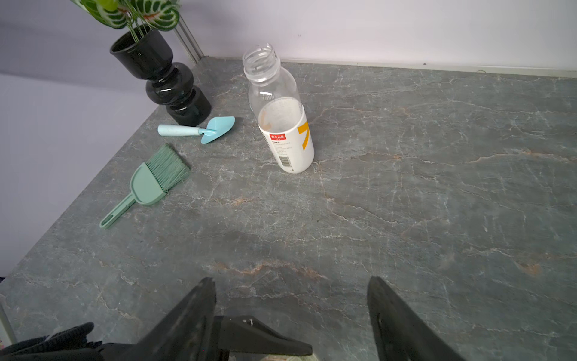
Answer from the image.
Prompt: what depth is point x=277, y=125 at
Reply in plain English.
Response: The range from the camera to point x=277, y=125 is 25.9 centimeters.

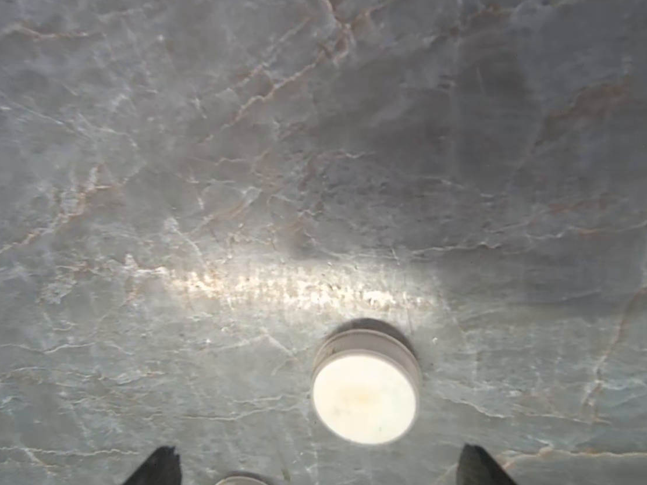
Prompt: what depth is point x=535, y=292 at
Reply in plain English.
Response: The range from the camera to point x=535, y=292 is 12.6 centimeters.

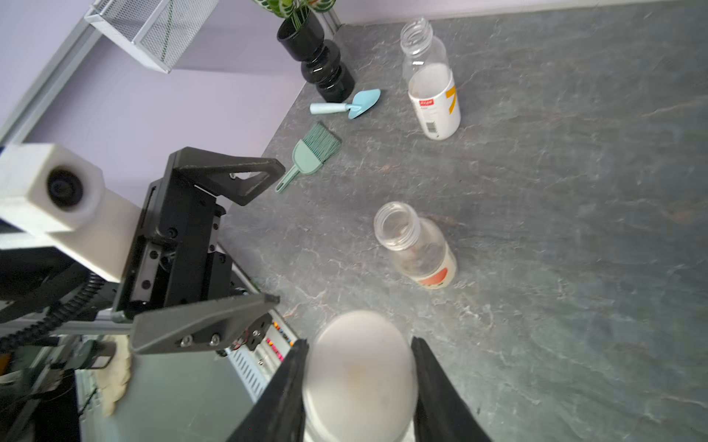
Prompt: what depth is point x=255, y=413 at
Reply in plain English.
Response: The range from the camera to point x=255, y=413 is 6.1 centimeters.

